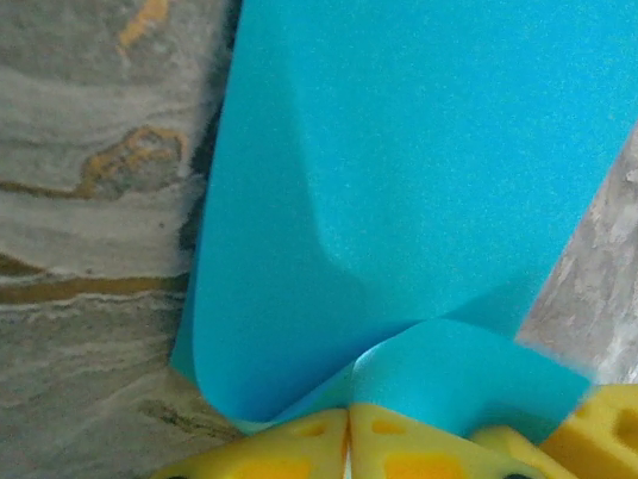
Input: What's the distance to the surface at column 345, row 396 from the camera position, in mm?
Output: approximately 88 millimetres
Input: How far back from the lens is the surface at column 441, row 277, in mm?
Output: approximately 89 millimetres
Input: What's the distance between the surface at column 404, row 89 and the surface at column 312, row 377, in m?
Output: approximately 0.048 metres
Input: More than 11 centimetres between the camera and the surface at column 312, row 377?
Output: nope
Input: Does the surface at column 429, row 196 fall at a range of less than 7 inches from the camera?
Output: yep
